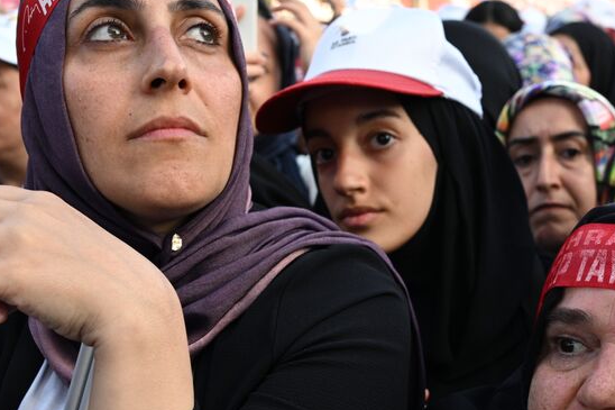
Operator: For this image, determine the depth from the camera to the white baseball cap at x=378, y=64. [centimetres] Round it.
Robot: approximately 142 centimetres
